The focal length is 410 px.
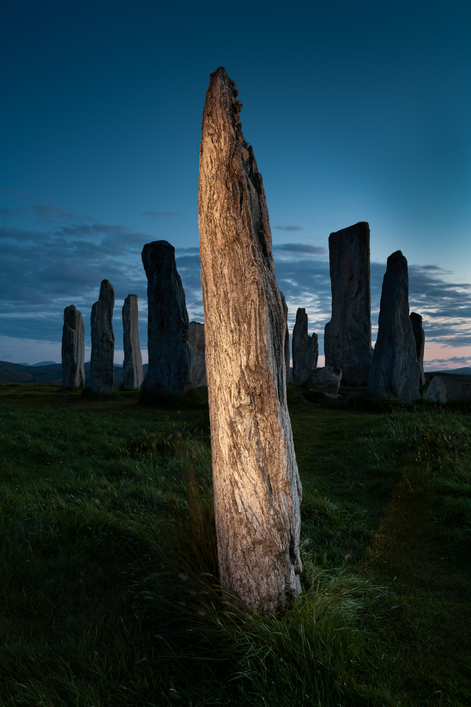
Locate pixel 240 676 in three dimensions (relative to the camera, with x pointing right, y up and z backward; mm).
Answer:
(26, -1656, -2086)

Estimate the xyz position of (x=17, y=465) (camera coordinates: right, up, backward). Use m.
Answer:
(-3.14, -1.62, -5.87)

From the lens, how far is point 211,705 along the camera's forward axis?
2.05m

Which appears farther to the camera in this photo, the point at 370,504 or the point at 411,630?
the point at 370,504

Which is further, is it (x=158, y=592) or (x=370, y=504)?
(x=370, y=504)

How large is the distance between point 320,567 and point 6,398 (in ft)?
53.0

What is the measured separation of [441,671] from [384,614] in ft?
1.66

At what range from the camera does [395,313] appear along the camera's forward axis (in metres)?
12.2

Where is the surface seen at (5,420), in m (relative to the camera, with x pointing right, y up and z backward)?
(-4.93, -1.44, -8.71)

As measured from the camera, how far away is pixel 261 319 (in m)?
2.52

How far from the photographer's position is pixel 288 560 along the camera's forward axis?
8.33 ft

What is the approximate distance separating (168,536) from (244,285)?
192 cm

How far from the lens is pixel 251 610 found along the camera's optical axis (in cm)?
242

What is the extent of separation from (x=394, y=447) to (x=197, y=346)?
14724 mm

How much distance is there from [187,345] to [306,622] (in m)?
11.8

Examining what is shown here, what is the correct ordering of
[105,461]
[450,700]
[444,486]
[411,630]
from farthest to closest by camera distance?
[105,461] → [444,486] → [411,630] → [450,700]

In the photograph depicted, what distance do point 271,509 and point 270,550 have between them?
0.24m

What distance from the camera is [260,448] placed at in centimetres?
247

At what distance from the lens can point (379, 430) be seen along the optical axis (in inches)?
291

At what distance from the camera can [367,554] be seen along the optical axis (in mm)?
3703

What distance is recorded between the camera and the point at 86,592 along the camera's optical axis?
2.92 meters

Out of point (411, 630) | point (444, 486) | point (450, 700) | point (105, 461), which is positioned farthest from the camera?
point (105, 461)

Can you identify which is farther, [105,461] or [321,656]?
[105,461]
